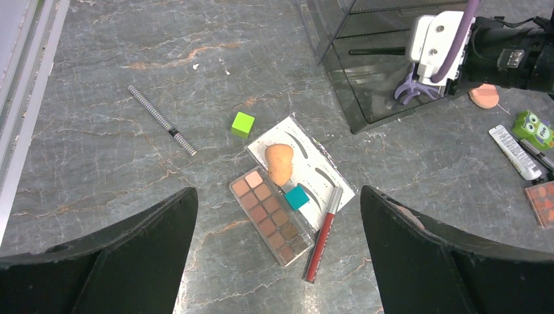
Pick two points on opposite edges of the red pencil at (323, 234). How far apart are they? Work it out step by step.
True span ≈ 13.1 cm
Edges: (309, 282), (338, 187)
Span in the image = √((338 − 309)² + (282 − 187)²) = 99 px
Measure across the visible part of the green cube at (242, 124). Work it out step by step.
True span ≈ 3.1 cm
Edges: (238, 136), (246, 114)
Span in the image = √((246 − 238)² + (136 − 114)²) = 23 px
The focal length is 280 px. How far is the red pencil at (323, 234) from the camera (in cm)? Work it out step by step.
Depth = focal length × true span ÷ span in the image = 280 × 13.1 ÷ 99 = 37.1 cm
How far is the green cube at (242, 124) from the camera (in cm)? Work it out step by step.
Depth = focal length × true span ÷ span in the image = 280 × 3.1 ÷ 23 = 37.7 cm
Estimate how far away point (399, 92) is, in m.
0.473
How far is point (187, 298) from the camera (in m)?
0.331
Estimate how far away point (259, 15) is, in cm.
46.7
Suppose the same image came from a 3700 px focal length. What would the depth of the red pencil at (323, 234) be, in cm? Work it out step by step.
Depth = focal length × true span ÷ span in the image = 3700 × 13.1 ÷ 99 = 489.6 cm
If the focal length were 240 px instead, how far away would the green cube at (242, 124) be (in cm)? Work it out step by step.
Depth = focal length × true span ÷ span in the image = 240 × 3.1 ÷ 23 = 32.3 cm
